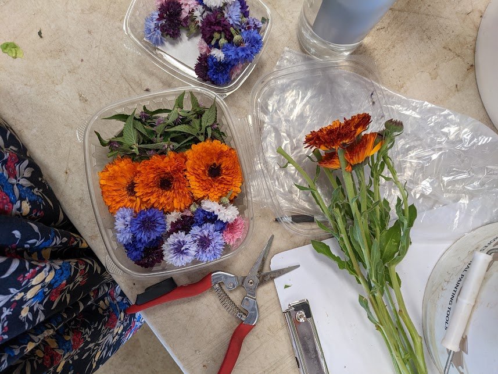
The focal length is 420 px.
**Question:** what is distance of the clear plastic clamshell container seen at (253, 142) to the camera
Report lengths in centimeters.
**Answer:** Roughly 48.5 cm

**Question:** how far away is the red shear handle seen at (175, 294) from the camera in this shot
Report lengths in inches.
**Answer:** Roughly 17.7 in

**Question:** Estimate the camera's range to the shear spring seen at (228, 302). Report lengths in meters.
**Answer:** Roughly 0.462 m

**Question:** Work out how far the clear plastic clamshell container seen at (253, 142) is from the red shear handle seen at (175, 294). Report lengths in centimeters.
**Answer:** Roughly 18.7 cm

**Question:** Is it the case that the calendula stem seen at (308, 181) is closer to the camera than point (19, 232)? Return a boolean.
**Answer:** False

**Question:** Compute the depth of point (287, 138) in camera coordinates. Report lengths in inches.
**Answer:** Roughly 19.4 in

